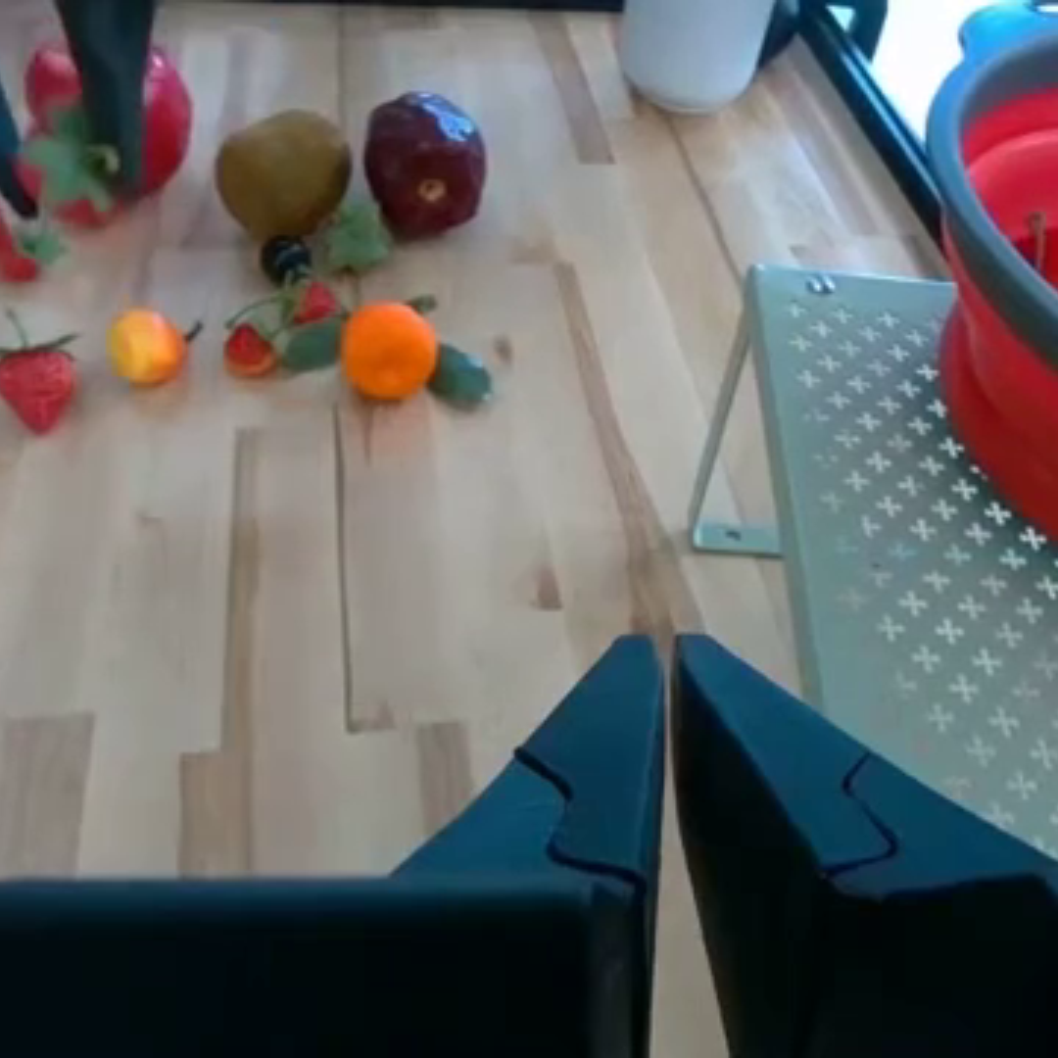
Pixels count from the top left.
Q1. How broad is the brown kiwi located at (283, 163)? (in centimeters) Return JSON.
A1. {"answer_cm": 6.8}

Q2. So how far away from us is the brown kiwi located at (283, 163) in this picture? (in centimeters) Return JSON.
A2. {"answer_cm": 47.7}

